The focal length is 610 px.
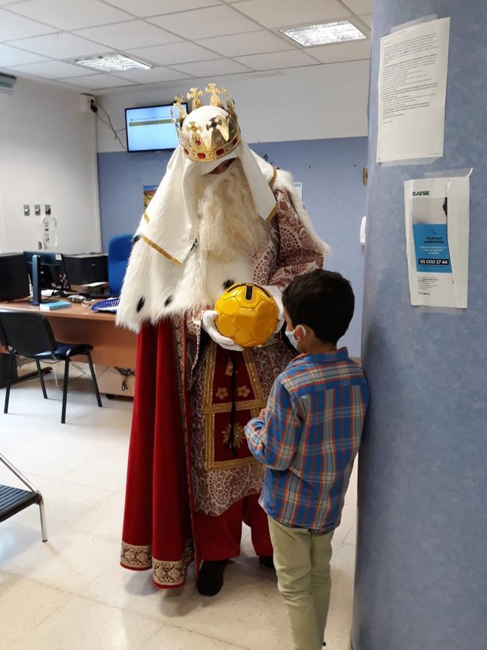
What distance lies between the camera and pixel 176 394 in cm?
205

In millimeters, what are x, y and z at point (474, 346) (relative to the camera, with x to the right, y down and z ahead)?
(486, 46, 1275)

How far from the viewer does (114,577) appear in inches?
88.6

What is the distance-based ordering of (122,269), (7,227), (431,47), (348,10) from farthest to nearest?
1. (7,227)
2. (122,269)
3. (348,10)
4. (431,47)

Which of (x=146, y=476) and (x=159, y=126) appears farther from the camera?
(x=159, y=126)

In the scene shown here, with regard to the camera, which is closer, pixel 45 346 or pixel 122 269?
pixel 45 346

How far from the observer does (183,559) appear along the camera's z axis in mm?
2073

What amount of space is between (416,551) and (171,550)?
930mm

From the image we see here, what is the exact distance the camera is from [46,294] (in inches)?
189

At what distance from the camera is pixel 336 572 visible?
7.46ft

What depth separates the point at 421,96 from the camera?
127 centimetres

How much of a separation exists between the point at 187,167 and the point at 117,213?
5.15m

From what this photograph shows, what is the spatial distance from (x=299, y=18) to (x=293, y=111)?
161cm

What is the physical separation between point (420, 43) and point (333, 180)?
4.51m

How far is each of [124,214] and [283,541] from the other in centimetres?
581

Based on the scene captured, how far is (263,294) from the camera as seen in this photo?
1.81 meters

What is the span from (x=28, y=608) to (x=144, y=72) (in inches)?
192

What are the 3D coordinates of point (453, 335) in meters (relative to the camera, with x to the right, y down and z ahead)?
(0.45, 0.02, 1.30)

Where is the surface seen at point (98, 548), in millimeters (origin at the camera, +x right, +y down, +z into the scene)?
(-592, 911, 2457)

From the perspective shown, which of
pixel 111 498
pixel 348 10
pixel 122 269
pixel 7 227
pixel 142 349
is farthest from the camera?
pixel 7 227

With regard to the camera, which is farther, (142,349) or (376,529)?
(142,349)

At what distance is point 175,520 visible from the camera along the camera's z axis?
2.02m

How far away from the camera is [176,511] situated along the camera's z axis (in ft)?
6.64
